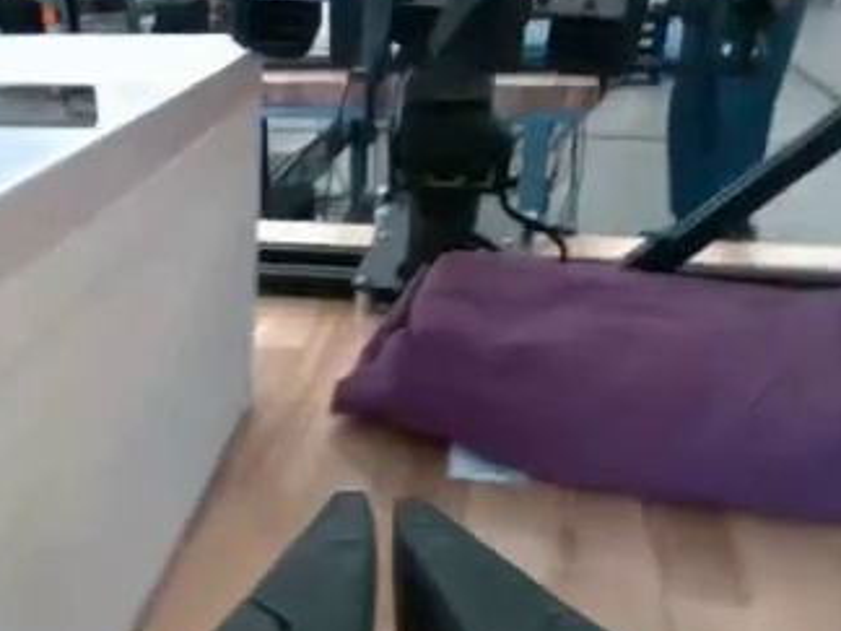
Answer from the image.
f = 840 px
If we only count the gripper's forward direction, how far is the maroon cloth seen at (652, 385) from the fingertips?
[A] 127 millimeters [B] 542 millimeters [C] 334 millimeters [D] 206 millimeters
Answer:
[C]
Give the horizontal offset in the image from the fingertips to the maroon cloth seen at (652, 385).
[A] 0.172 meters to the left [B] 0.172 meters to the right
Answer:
[B]
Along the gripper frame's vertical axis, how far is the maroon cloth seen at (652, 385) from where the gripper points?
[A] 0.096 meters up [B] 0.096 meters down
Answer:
[B]
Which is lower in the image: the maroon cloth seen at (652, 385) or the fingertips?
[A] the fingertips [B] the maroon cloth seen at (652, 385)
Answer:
[A]
